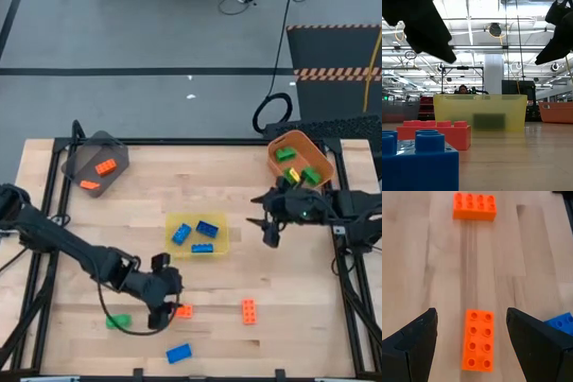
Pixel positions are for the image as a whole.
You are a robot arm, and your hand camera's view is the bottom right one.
- the studded orange block @ [478, 339] sideways distance from gripper: Right 1.3 centimetres
- Aim at the studded orange block @ [478, 339] image vertical direction: Down
